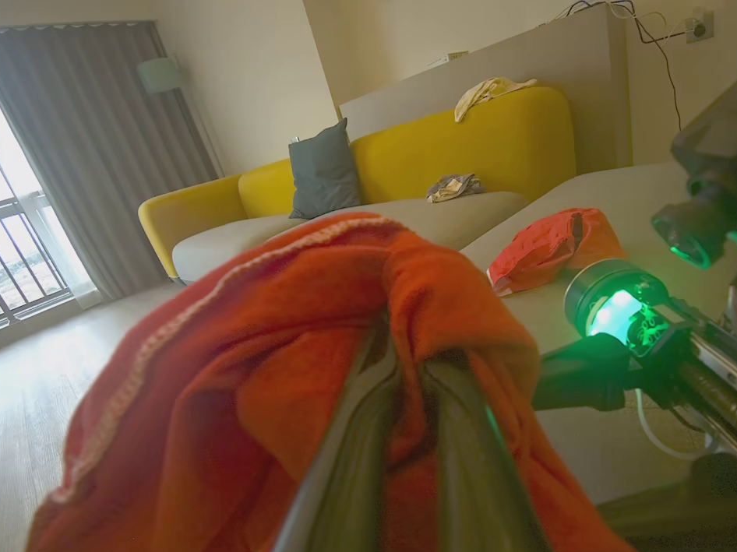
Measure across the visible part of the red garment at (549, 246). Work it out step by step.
True size ≈ 8.8 cm
Edge pixels: (540, 218), (558, 272)
Apparent size = √((558 − 540)² + (272 − 218)²) = 57 px
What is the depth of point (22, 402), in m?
1.520
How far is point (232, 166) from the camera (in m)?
3.103
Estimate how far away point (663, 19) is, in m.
1.284
